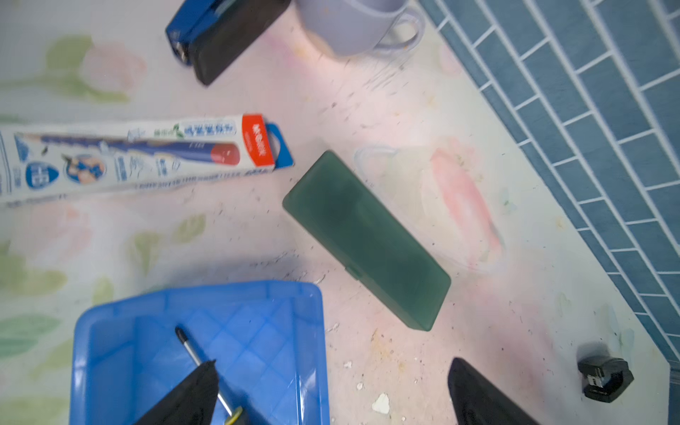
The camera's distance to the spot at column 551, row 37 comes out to 14in.
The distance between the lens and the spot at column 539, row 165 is 18in.
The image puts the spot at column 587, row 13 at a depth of 12in.
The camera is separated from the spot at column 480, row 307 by 13in.
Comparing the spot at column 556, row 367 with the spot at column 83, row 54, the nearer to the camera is the spot at column 83, row 54.
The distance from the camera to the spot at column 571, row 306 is 17in.
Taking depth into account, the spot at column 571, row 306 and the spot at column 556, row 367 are 4in apart.
